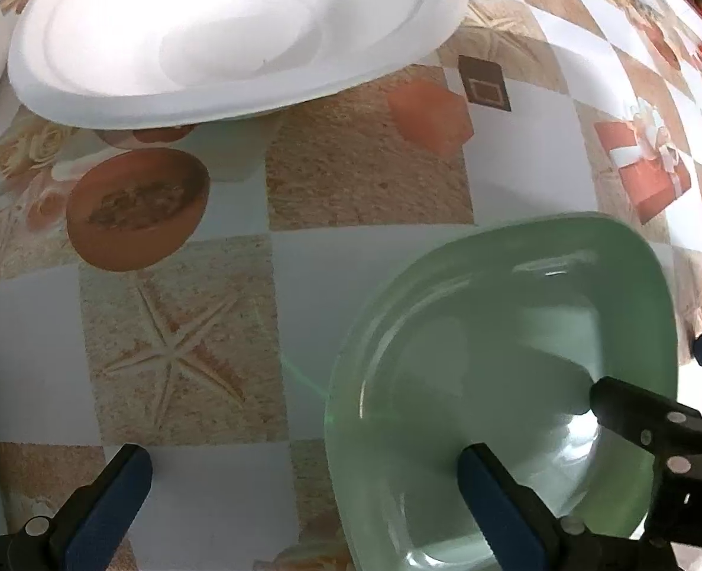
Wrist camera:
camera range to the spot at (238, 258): 10.5 cm.
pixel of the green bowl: (501, 367)
